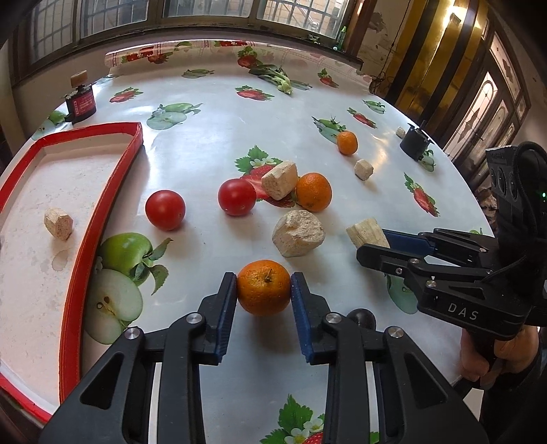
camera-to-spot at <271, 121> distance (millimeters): 298
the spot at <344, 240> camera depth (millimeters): 192
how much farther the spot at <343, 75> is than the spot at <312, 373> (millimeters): 447
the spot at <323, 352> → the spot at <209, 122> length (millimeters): 294
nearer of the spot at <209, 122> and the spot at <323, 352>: spot at <323, 352>
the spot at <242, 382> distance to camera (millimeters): 107
